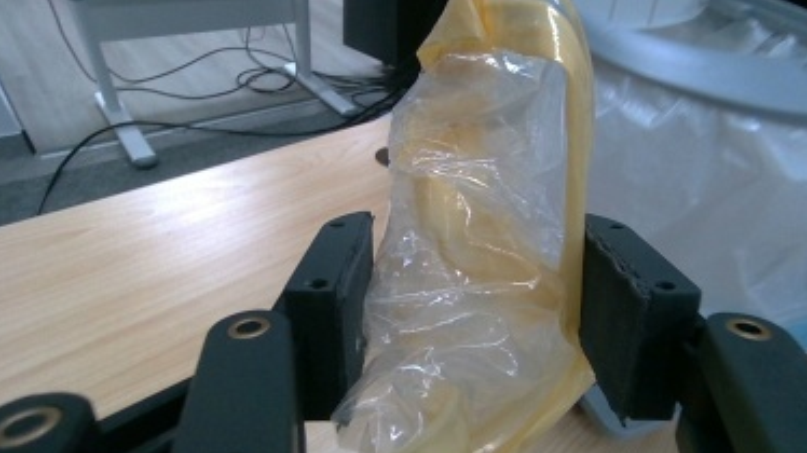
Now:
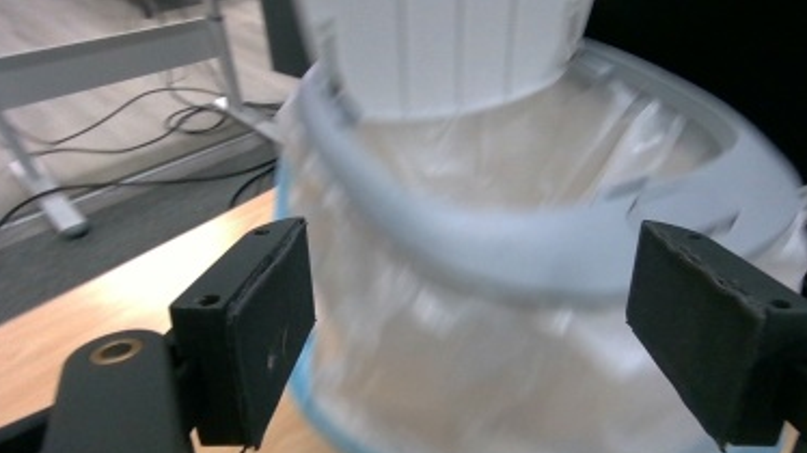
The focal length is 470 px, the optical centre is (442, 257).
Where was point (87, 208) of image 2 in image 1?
[157, 144]
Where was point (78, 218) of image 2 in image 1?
[149, 152]
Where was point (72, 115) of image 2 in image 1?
[151, 59]
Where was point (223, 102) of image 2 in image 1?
[292, 67]
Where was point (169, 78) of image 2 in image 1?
[245, 37]
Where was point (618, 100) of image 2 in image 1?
[755, 35]
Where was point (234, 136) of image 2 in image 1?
[298, 100]
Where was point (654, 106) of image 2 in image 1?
[790, 41]
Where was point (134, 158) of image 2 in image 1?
[204, 106]
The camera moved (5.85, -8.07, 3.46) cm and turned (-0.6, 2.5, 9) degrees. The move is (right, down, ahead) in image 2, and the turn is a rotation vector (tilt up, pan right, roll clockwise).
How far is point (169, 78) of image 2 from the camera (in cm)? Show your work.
Match in image 1: (245, 37)
Lens distortion: small
Without the rotation = (245, 37) rotated by (0.6, -2.5, -9) degrees = (186, 62)
Parallax in x = 186 - 169 = 17 px
Pixels from centre = 186 - 442 = -256 px
Depth = (focal length · move right - pixels from centre · move ahead) / parallax = (470 · 5.85 - (-256) · 3.46) / 17 = (2749.5 - (-885.76)) / 17 = 3635.26 / 17 = 213.8 cm
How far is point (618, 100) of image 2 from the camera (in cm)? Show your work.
Match in image 1: (755, 35)
Lens distortion: small
Without the rotation = (755, 35) rotated by (0.6, -2.5, -9) degrees = (690, -9)
Parallax in y = -9 - 100 = -109 px
Pixels from centre = -9 - 257 = -266 px
Depth = (focal length · move down - pixels from centre · move ahead) / parallax = (470 · (-8.07) - (-266) · 3.46) / (-109) = (-3792.9 - (-920.36)) / (-109) = -2872.54 / (-109) = 26.4 cm
